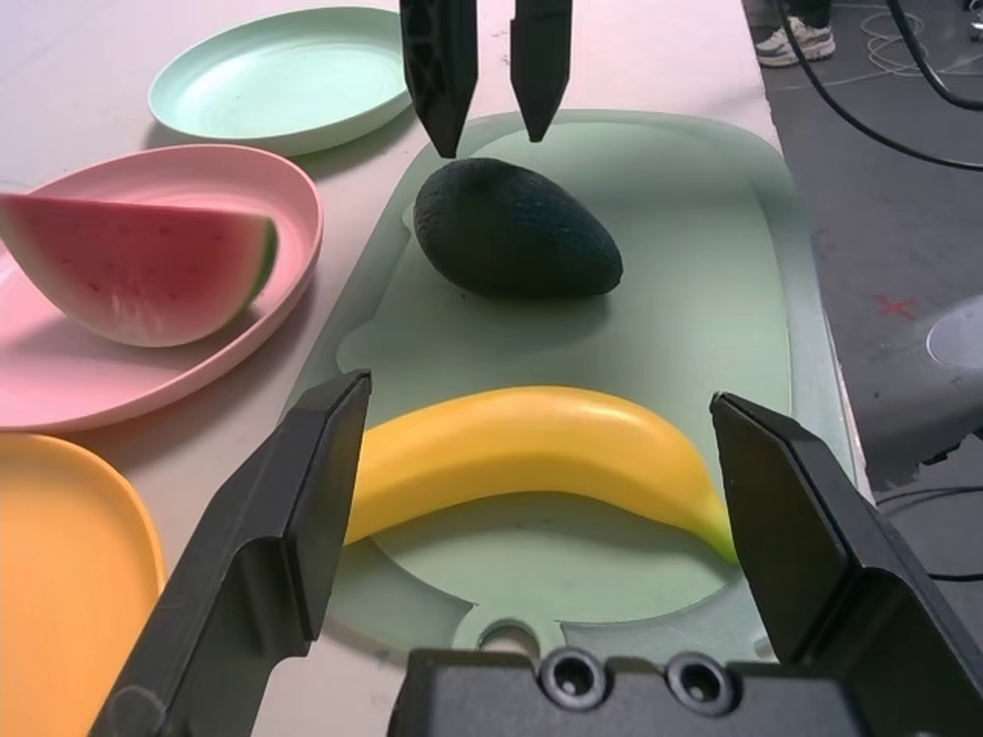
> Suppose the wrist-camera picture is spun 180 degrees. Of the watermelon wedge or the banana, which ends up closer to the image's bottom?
the watermelon wedge
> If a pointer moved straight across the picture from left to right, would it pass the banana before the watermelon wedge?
no
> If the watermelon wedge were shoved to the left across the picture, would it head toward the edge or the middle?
the edge
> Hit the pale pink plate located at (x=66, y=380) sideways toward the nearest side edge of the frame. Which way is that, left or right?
left
